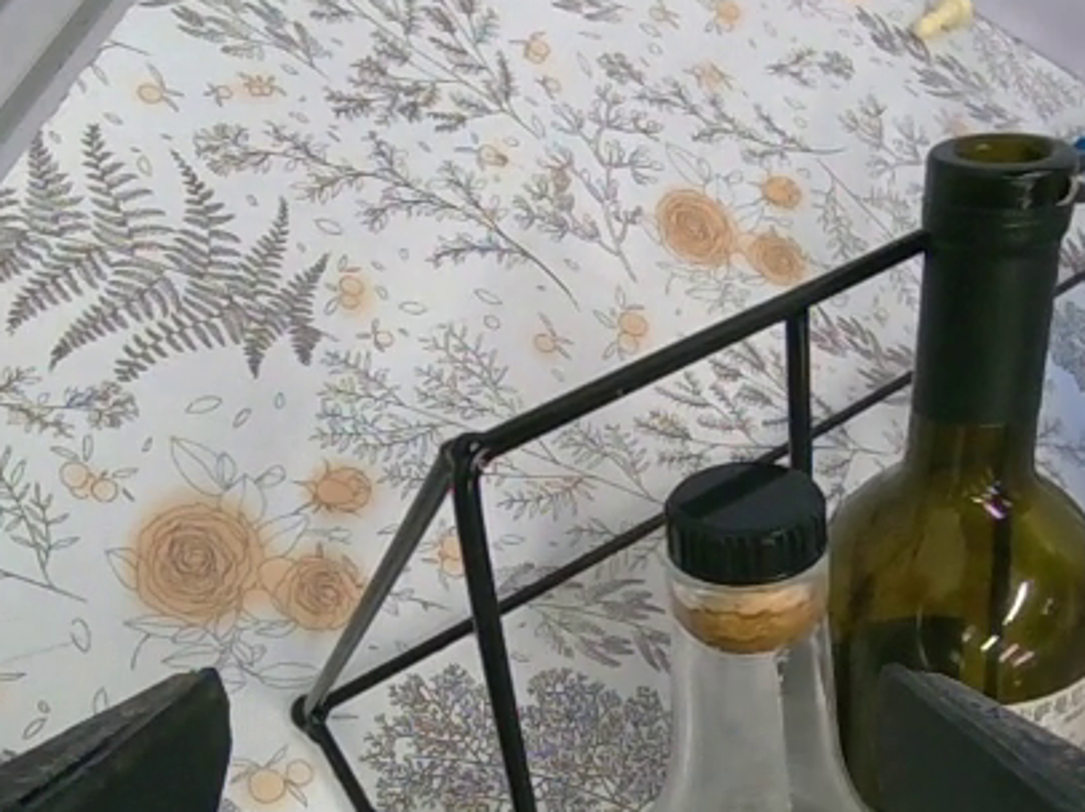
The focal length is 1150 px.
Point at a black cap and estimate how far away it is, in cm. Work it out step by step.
Location: (741, 508)
Edges: (666, 524), (824, 524)
Span in the image = 824 − 666 = 158 px
Physical span ≈ 2.7 cm
Depth = focal length × physical span / span in the image = 1150 × 2.7 / 158 = 19.7 cm
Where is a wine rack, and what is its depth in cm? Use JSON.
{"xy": [466, 458], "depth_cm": 19.2}
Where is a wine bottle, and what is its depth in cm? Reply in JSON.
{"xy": [968, 551], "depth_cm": 26.5}
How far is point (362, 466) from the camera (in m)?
0.414
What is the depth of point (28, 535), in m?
0.364
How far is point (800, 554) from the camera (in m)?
0.198
